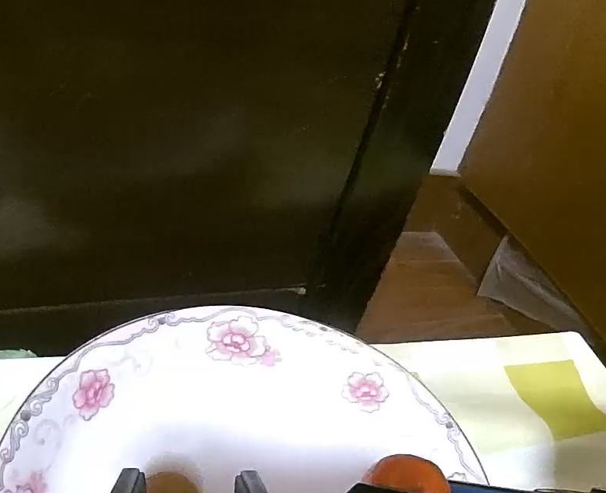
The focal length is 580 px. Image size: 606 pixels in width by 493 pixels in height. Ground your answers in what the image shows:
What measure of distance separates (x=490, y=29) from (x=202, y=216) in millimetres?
688

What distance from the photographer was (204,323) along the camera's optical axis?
0.786 feet

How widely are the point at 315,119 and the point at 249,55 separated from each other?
4.9 centimetres

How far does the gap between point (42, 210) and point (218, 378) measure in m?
0.108

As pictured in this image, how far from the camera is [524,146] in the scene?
809 mm

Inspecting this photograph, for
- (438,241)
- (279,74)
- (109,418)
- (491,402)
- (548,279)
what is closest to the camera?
(109,418)

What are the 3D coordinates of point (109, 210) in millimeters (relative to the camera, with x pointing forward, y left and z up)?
(254, 87, 18)

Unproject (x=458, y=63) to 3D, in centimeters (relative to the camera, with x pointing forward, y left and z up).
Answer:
(27.7, -8.0, 9.3)

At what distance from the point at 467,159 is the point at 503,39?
208 mm

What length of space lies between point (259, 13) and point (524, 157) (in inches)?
26.80

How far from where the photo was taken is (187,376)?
233mm

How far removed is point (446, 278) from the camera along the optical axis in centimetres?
91.1

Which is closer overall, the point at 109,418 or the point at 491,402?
the point at 109,418

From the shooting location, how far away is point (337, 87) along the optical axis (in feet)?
0.862

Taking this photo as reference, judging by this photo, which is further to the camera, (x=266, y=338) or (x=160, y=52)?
(x=266, y=338)

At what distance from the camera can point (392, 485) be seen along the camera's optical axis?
17.6cm

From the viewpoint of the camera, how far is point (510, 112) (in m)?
0.827

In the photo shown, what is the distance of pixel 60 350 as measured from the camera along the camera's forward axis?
0.263m

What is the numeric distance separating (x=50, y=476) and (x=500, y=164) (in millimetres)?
811

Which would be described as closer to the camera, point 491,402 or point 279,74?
point 279,74

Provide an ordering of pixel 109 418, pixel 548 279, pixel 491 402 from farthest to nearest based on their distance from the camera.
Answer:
pixel 548 279
pixel 491 402
pixel 109 418

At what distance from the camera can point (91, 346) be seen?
0.690 feet

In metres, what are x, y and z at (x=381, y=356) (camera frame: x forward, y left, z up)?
(0.245, -0.034, -0.046)
